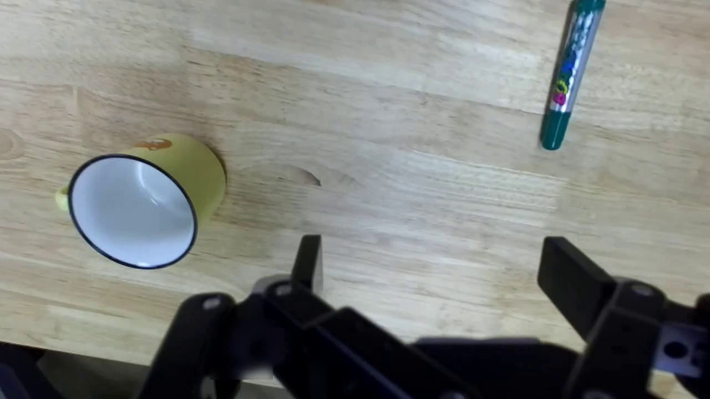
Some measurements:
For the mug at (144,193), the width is 11.8 cm.
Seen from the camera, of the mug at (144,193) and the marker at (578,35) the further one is the mug.
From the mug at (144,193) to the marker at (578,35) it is 37.1 cm.
